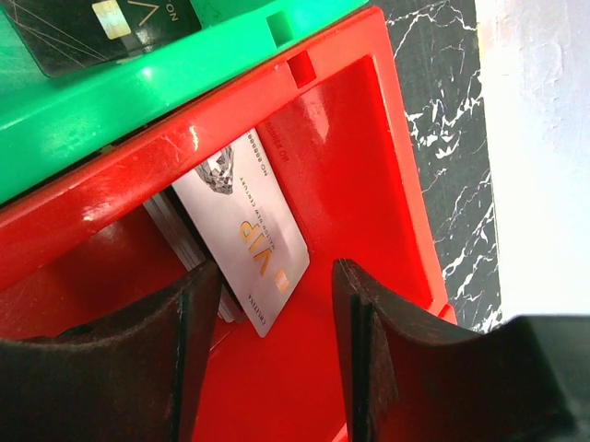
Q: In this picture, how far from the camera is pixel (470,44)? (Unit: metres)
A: roughly 0.281 metres
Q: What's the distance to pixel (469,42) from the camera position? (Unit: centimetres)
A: roughly 27.9 centimetres
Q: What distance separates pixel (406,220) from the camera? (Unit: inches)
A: roughly 5.1 inches
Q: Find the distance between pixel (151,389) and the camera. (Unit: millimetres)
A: roughly 70 millimetres
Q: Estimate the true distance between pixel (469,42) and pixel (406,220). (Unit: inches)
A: roughly 8.9 inches
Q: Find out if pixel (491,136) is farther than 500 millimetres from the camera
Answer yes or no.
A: no
